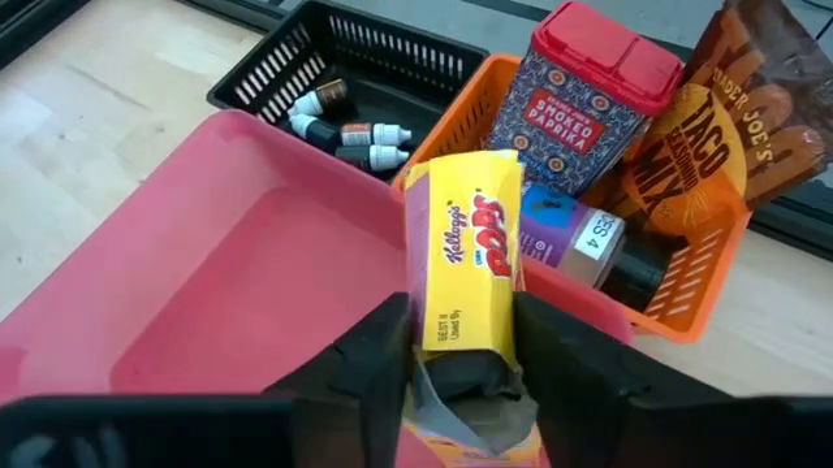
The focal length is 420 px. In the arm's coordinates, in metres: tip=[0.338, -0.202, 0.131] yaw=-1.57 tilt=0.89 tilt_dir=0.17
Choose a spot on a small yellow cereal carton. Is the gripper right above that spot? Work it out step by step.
Small yellow cereal carton: at (465, 254)
Going straight down, the gripper lands at: (458, 307)
Offset right in the picture ~ 0.004 m
Offset up in the picture ~ 0.007 m
Picture right, in the arm's axes = (cos(yaw), sin(yaw)) = (cos(-1.57), sin(-1.57)) = (0.001, -1.000)
Picture up, in the arm's axes = (-sin(yaw), cos(yaw)) = (1.000, 0.001)
Move = offset right * picture right + offset up * picture up = 0.004 * (0.001, -1.000) + 0.007 * (1.000, 0.001) = (0.007, -0.004) m
New position = tip + move = (0.338, -0.202) + (0.007, -0.004) = (0.345, -0.206) m
Distance to move = sqrt(0.007**2 + (-0.004)**2) = 0.008 m
Lined up (within 0.02 m)? 0.008 < 0.02, so yes
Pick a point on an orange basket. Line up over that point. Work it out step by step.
Orange basket: at (711, 281)
Going straight down, the gripper lands at: (458, 307)
Offset right in the picture ~ 0.097 m
Offset up in the picture ~ 0.031 m
Picture right, in the arm's axes = (cos(yaw), sin(yaw)) = (cos(-1.57), sin(-1.57)) = (0.001, -1.000)
Picture up, in the arm's axes = (-sin(yaw), cos(yaw)) = (1.000, 0.001)
Move = offset right * picture right + offset up * picture up = 0.097 * (0.001, -1.000) + 0.031 * (1.000, 0.001) = (0.031, -0.097) m
New position = tip + move = (0.338, -0.202) + (0.031, -0.097) = (0.369, -0.299) m
Distance to move = sqrt(0.031**2 + (-0.097)**2) = 0.102 m
Lined up before moving (within 0.02 m)? 0.102 >= 0.02, so no
